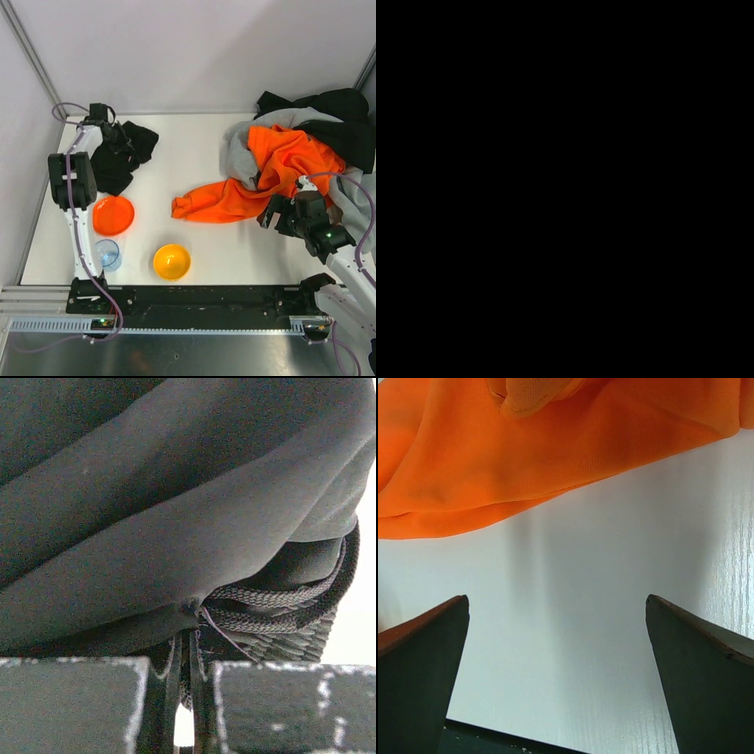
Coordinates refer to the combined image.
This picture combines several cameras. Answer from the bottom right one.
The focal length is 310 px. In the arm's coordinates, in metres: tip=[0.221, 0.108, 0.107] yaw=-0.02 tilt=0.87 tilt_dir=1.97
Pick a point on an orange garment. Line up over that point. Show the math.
Orange garment: pixel (539, 456)
Spot straight below the gripper: (611, 577)
Error right in the image ≈ -0.047 m
Error up in the image ≈ 0.088 m
Image right, in the arm's axes = (cos(yaw), sin(yaw)) = (cos(-0.02), sin(-0.02)) = (1.000, -0.020)
Image up, in the arm's axes = (-sin(yaw), cos(yaw)) = (0.020, 1.000)
Move = error right * image right + error up * image up = -0.047 * (1.000, -0.020) + 0.088 * (0.020, 1.000) = (-0.045, 0.089) m
Target = tip + move = (0.221, 0.108) + (-0.045, 0.089) = (0.176, 0.197) m
Length of the move = sqrt((-0.045)^2 + 0.089^2) = 0.100 m
Lined up already (within 0.02 m)? 0.100 >= 0.02, so no
